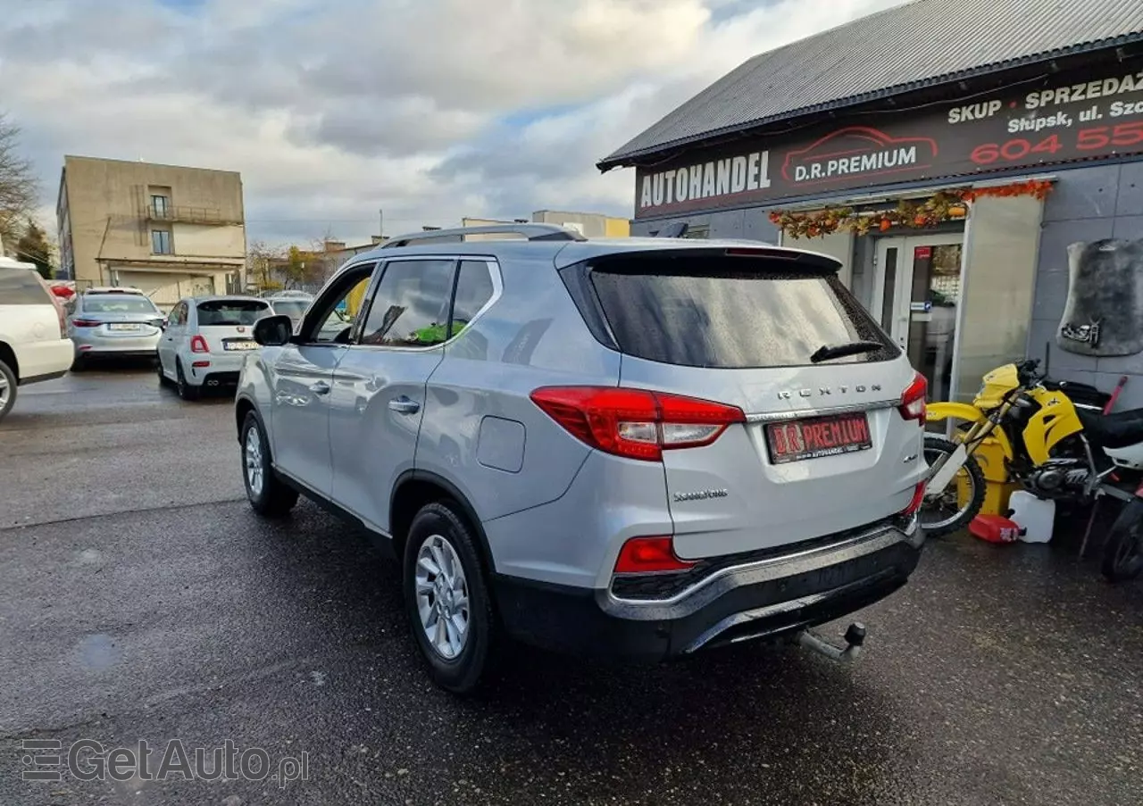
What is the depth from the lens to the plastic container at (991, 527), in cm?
510.5
